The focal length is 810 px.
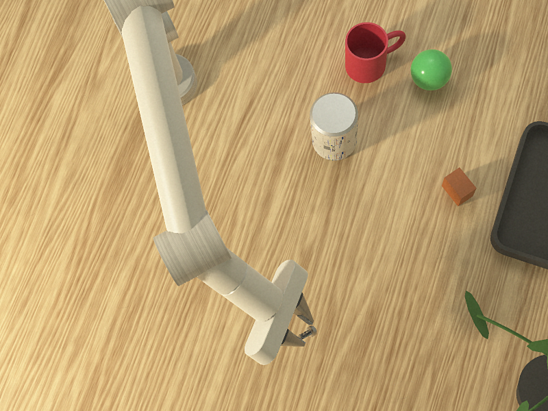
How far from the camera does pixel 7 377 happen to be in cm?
126.8

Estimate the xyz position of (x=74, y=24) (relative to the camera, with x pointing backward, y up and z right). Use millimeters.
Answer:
(-1457, 326, -359)

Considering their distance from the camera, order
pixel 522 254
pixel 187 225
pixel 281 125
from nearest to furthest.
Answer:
pixel 187 225 < pixel 522 254 < pixel 281 125

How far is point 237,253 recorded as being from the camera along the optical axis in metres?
1.301

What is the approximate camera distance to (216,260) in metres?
1.004

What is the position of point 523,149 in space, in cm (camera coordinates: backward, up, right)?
(-131.3, 9.0, 40.4)

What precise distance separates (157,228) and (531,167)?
24.12 inches

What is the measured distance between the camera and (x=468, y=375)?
3.980 ft

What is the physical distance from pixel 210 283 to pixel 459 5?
71.0 centimetres

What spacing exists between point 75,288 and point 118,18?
19.45 inches

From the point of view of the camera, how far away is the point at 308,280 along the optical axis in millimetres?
1278

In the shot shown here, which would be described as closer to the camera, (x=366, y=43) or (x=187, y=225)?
(x=187, y=225)

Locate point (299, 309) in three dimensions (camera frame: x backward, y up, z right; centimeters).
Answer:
(-110.9, -14.2, 3.4)

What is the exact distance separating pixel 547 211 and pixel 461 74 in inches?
10.72

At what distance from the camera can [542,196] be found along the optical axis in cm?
128.6

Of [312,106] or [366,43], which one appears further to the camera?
[366,43]

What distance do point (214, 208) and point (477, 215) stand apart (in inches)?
16.65

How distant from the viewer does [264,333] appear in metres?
1.062

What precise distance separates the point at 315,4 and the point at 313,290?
513 millimetres

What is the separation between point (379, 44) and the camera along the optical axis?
135.9 cm

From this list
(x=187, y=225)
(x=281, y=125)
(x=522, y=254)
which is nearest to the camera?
(x=187, y=225)

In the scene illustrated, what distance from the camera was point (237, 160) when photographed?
1.350m
